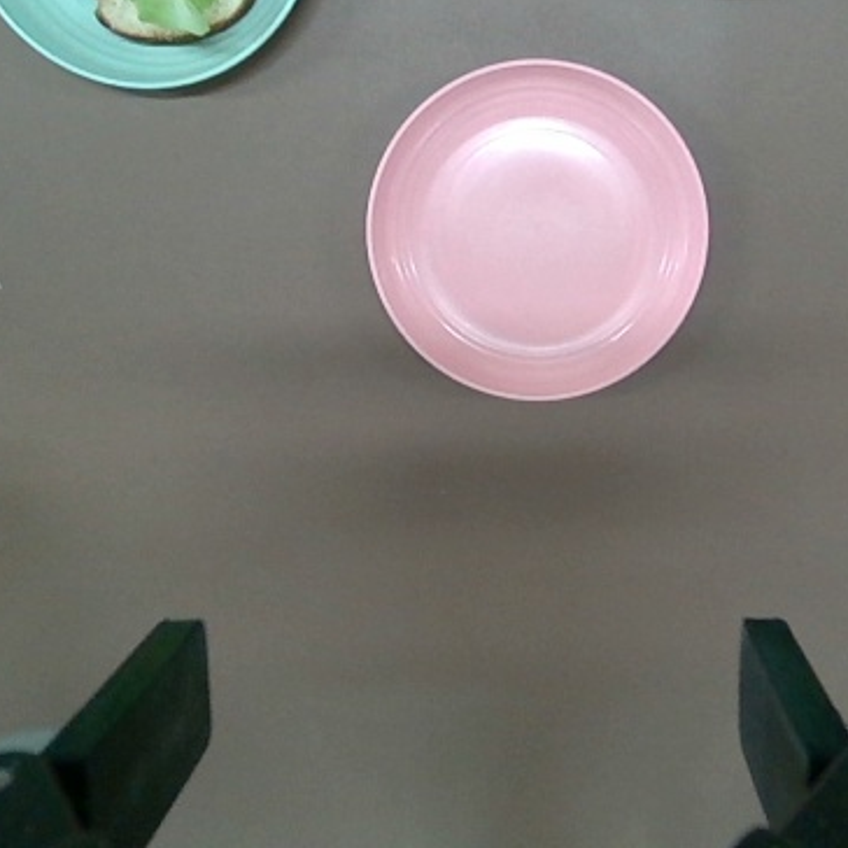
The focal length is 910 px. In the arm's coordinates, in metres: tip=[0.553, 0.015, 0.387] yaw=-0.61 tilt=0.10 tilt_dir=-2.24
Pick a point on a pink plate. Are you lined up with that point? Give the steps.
Pink plate: pixel (539, 208)
Spot straight below the gripper: (519, 285)
Gap right in the picture ≈ 0.012 m
Gap up in the picture ≈ 0.045 m
Picture right, in the arm's axes = (cos(yaw), sin(yaw)) = (cos(-0.61), sin(-0.61)) = (0.820, -0.573)
Picture up, in the arm's axes = (-sin(yaw), cos(yaw)) = (0.573, 0.820)
Move = gap right * picture right + gap up * picture up = 0.012 * (0.820, -0.573) + 0.045 * (0.573, 0.820) = (0.036, 0.030) m
New position = tip + move = (0.553, 0.015) + (0.036, 0.030) = (0.589, 0.045) m
Length of the move = sqrt(0.036^2 + 0.030^2) = 0.047 m
Lined up (within 0.02 m)? 0.047 >= 0.02, so no
